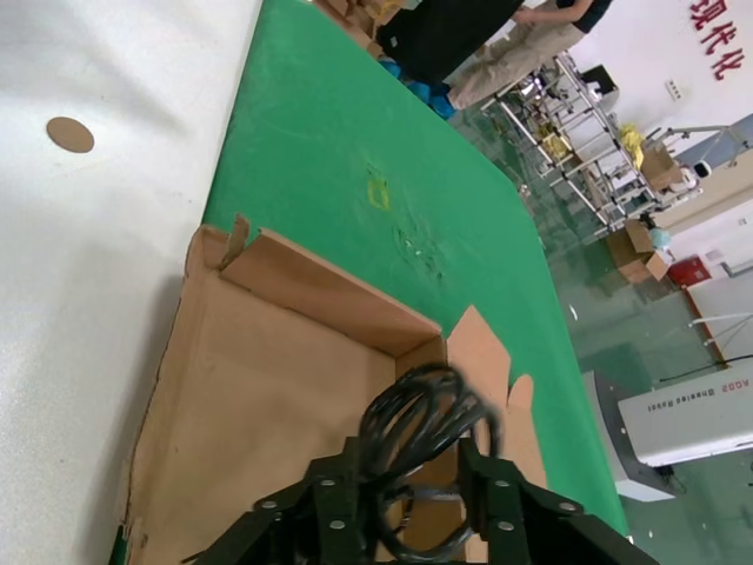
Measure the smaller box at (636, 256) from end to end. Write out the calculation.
Real size ≈ 58.8 cm
Edges: (620, 229), (649, 277)
Apparent size = √((649 − 620)² + (277 − 229)²) = 56 px
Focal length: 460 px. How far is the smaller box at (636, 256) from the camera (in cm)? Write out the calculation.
Distance from the camera = focal length × real size / apparent size = 460 × 58.8 / 56 = 483.0 cm
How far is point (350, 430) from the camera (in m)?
0.327
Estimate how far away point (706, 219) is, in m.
5.779
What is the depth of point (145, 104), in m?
0.339
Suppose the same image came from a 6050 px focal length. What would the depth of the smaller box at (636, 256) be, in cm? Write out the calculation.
Distance from the camera = focal length × real size / apparent size = 6050 × 58.8 / 56 = 6352.5 cm
